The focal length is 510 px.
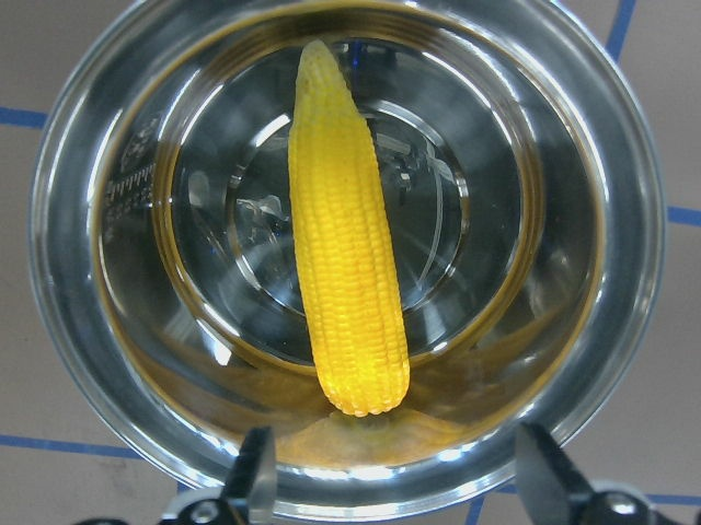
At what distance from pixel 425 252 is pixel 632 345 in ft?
0.383

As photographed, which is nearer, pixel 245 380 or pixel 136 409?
pixel 136 409

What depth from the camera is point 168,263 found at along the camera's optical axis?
26.1cm

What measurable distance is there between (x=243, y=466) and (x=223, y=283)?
0.168 meters

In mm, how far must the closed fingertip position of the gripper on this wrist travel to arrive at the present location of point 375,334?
89

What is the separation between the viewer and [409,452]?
249mm

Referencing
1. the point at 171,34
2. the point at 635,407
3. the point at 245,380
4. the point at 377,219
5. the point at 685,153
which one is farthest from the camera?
the point at 635,407

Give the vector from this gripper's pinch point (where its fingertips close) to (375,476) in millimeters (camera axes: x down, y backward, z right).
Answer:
(45, -83, -2)

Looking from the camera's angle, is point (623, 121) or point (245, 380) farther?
point (245, 380)

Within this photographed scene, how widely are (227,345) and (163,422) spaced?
0.065m

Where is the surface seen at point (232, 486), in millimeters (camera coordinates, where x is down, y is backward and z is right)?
(52, -118, -29)

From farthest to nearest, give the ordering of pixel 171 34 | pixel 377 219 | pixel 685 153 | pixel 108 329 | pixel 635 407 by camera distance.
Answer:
pixel 635 407 > pixel 685 153 > pixel 377 219 > pixel 108 329 > pixel 171 34

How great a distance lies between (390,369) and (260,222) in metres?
0.107

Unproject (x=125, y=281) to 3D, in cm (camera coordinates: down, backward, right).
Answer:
(0.9, -22.2, -10.1)

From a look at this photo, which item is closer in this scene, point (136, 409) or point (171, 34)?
point (171, 34)

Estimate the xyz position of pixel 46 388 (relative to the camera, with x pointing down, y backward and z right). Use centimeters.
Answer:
(9.1, -36.2, -22.1)

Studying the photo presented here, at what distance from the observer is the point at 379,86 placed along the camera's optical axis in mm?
251

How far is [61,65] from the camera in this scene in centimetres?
28.4

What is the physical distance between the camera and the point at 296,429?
26.1 centimetres

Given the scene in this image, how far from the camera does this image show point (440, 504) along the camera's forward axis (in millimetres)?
234

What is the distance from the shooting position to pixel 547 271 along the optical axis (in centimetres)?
24.9

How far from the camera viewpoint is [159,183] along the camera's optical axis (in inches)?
9.65

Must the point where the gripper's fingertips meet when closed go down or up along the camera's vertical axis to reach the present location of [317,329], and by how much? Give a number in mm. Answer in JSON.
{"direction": "up", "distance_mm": 24}

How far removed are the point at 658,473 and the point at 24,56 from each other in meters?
0.526

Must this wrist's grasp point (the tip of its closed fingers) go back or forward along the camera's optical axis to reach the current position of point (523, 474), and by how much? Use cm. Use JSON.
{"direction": "back", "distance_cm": 1.8}

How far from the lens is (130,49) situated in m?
0.161

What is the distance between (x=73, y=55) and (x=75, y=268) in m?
0.157
